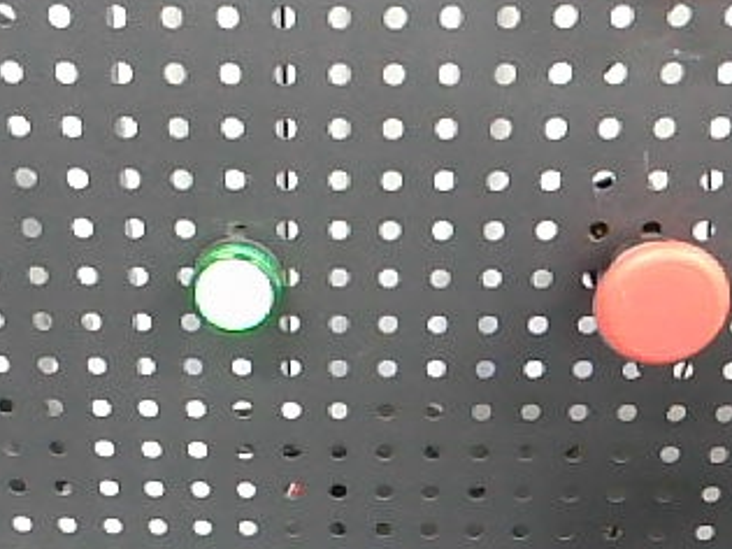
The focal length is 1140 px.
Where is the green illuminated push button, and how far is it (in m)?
(238, 287), 0.346 m
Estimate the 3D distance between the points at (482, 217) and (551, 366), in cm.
5.6
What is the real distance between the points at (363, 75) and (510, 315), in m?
0.088
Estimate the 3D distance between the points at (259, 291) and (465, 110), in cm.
8.1
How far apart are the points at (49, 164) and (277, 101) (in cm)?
7.1
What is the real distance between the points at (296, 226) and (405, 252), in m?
0.035
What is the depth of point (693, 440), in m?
0.381
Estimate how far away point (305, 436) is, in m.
0.385
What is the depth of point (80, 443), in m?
0.386
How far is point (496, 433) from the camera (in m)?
0.380
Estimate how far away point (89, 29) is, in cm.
32.6
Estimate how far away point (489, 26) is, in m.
0.323
